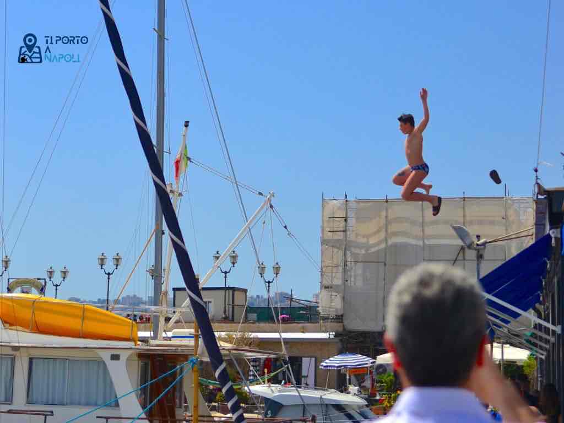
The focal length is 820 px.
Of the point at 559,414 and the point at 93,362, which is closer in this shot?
the point at 559,414

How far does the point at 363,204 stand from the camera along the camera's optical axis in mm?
44094

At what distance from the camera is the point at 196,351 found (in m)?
10.2

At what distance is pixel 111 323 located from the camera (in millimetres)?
15281

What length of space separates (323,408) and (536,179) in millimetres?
9132

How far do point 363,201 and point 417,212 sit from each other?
2.92 m

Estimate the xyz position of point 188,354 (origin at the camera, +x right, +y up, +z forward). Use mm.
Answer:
(-1682, -2559, 14734)

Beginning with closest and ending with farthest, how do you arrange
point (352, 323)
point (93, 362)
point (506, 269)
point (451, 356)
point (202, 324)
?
point (451, 356) → point (202, 324) → point (506, 269) → point (93, 362) → point (352, 323)

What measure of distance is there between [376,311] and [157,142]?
25.4m

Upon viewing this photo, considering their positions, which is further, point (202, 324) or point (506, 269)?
point (506, 269)

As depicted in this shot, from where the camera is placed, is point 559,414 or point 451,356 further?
point 559,414

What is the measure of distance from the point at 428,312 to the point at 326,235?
42.1m

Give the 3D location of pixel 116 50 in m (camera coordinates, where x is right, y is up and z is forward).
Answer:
(-2.00, 1.94, 9.95)

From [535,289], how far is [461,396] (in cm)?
1297

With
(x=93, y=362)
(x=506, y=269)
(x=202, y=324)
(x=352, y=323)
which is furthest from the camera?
(x=352, y=323)

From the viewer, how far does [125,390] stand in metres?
14.7

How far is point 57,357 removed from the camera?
1509 centimetres

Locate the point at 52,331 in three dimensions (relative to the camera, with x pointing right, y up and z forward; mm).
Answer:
(-4286, -2243, 15336)

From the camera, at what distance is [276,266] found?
40844 mm

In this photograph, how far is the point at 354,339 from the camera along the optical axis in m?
41.3

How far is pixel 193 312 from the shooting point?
9.25 m

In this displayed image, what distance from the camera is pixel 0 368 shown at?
15.3 metres

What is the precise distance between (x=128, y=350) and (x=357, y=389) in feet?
35.9
